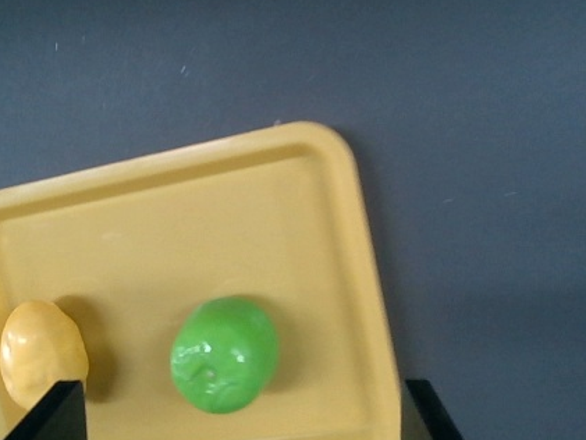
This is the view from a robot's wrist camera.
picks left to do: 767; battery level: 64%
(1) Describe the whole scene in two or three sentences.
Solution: A yellow tray with a raised rim and rounded corner sits on a dark blue-grey surface, running out of view at the left and bottom. On it are a glossy green fruit that looks like an apple and, at the left edge, a smooth yellow-orange object. The tips of two black gripper fingers show along the bottom, spread wide apart.
(2) Less than 0.7 m from the camera: is that where the tray at x=167, y=236 is?
Solution: Yep.
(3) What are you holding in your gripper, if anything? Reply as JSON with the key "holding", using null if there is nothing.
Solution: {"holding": null}
(4) What's the camera's distance to the spot at x=535, y=410 in meters? No need to be exact.
Solution: 0.40
(5) How far is the spot at x=540, y=304 from me, looking through this camera in meters? No need to be exact.
Solution: 0.39
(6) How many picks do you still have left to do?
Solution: I have 767 picks left to do.
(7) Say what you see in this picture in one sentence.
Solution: A yellow tray on a dark surface holds a shiny green apple-like fruit and a rounded yellow-orange object, with black gripper fingers at the bottom edge.
